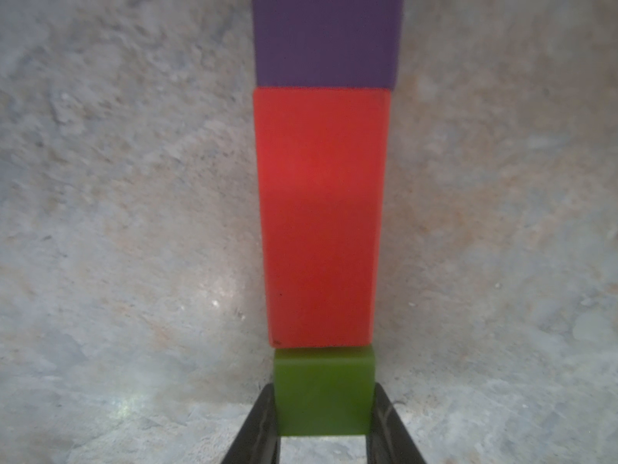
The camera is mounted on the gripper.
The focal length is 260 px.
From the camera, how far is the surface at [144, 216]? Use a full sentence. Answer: The camera sees the surface at [144, 216] at a depth of 8 cm.
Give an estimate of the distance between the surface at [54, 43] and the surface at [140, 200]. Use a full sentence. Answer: From the surface at [54, 43] to the surface at [140, 200] it is 4 cm.
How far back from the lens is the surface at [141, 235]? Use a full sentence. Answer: From the viewpoint of this photo, the surface at [141, 235] is 8 cm away.
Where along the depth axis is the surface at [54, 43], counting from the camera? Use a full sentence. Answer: The surface at [54, 43] sits 7 cm from the camera.
